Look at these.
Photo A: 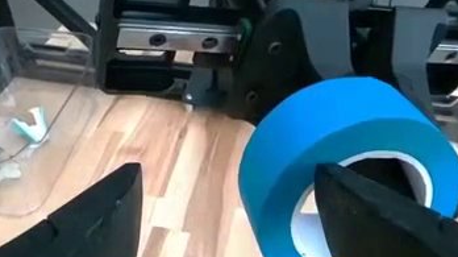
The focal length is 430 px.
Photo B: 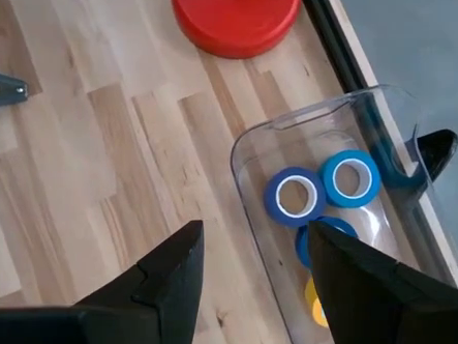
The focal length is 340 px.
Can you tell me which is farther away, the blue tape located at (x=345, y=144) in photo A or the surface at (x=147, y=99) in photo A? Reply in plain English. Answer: I think the surface at (x=147, y=99) in photo A.
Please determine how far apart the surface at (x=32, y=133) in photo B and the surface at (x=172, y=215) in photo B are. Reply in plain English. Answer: Straight line: 0.178 m.
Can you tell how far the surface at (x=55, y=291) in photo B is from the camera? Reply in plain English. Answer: I'd estimate 0.347 m.
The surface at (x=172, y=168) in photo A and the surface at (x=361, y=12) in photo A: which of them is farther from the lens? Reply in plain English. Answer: The surface at (x=172, y=168) in photo A is more distant.
